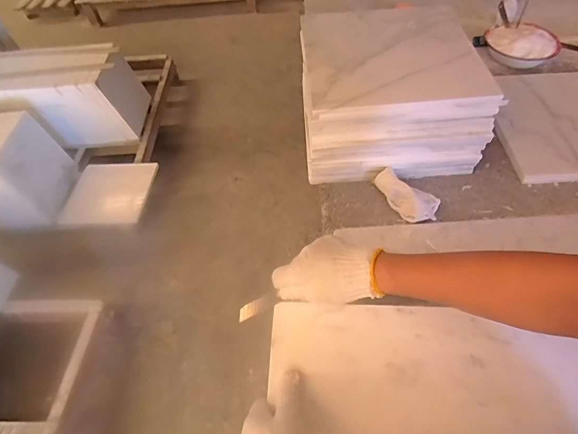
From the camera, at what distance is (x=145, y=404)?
3.881 feet

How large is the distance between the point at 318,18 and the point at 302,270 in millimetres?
536

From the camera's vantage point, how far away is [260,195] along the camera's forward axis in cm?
174.4

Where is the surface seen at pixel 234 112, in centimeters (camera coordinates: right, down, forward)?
(-28.9, -56.9, 208.2)

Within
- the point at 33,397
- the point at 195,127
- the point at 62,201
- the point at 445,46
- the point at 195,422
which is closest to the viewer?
the point at 445,46

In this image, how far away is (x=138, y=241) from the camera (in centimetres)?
148.2

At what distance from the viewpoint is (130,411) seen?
1.162m

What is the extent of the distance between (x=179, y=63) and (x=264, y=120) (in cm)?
93.8

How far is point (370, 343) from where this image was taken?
1.523 ft

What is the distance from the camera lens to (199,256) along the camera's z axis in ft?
4.816

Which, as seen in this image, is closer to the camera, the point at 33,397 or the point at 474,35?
the point at 474,35

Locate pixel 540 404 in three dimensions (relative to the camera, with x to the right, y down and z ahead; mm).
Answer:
(301, 224, 431)

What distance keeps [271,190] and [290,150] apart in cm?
21.8

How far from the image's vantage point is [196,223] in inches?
58.11

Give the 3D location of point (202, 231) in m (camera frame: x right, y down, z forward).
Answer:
(-0.324, 0.055, 1.477)

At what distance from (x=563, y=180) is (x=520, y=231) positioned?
15.7 cm

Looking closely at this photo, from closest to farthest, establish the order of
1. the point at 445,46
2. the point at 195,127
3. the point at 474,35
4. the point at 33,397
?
the point at 445,46
the point at 474,35
the point at 33,397
the point at 195,127

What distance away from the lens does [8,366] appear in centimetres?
127.0

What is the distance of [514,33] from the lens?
83.8 centimetres

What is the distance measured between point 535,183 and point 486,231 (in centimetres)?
15.3

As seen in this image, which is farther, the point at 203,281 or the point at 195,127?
the point at 195,127

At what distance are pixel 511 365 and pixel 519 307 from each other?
0.166 meters

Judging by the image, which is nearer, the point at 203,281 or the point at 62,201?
the point at 203,281
